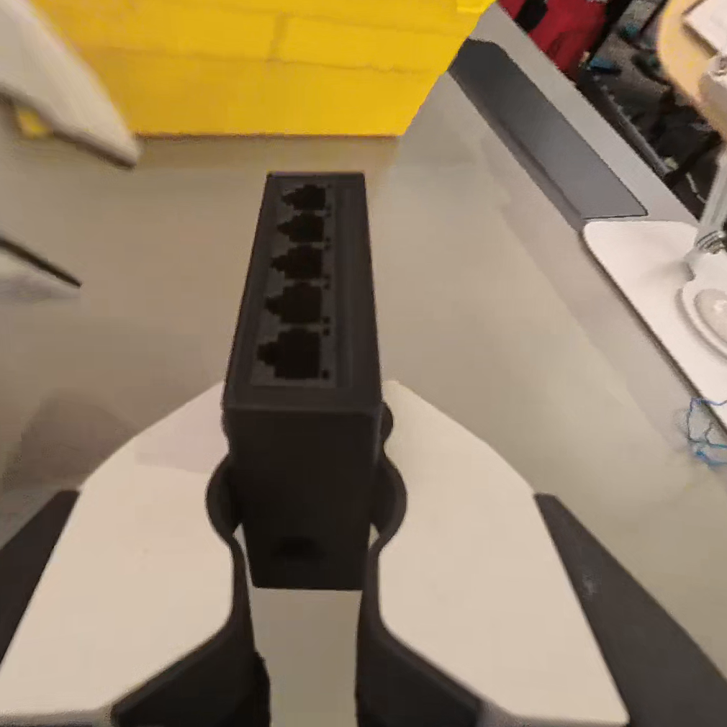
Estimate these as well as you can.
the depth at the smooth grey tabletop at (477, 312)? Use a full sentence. The estimated depth of the smooth grey tabletop at (477, 312) from the camera is 37.4 centimetres.
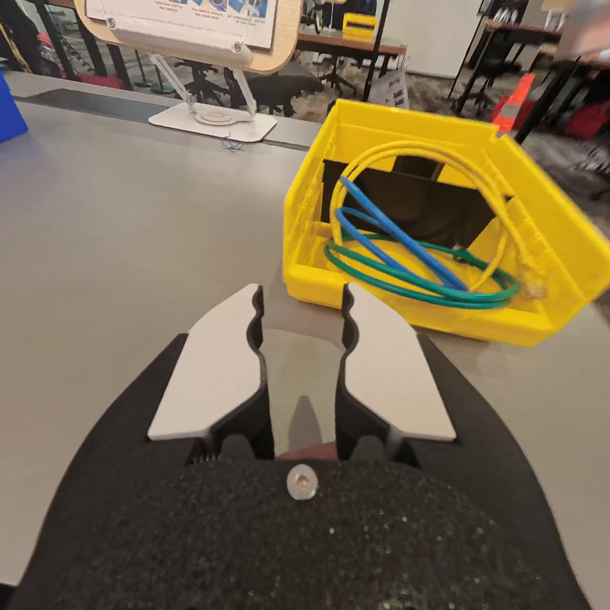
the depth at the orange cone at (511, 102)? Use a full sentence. The estimated depth of the orange cone at (511, 102) from the camera is 134.0 centimetres.
